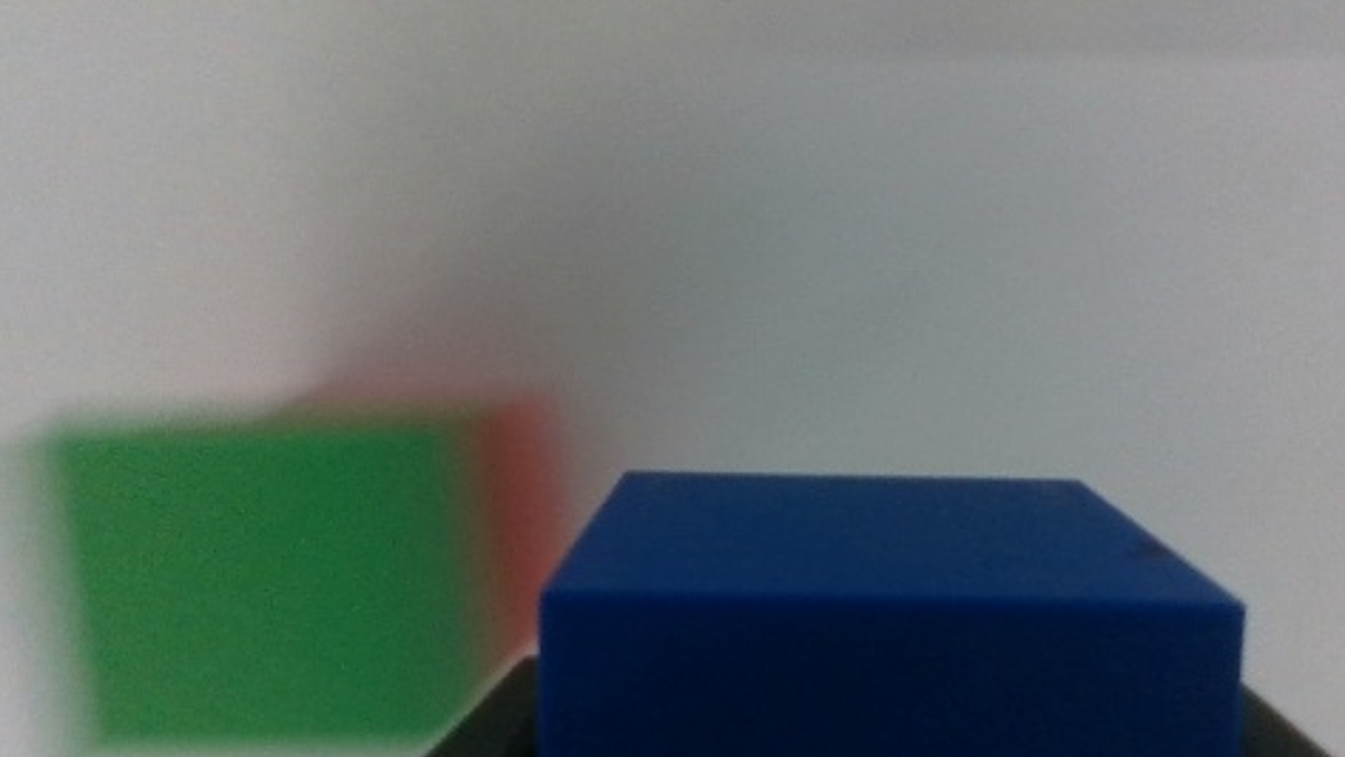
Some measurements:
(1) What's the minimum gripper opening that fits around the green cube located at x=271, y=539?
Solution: ~5.4 cm
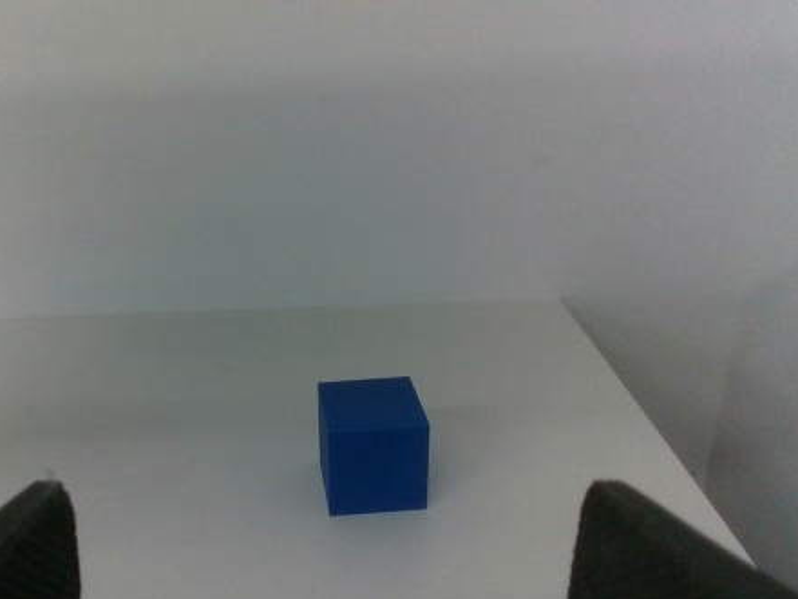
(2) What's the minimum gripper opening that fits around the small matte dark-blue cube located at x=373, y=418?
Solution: ~5.2 cm
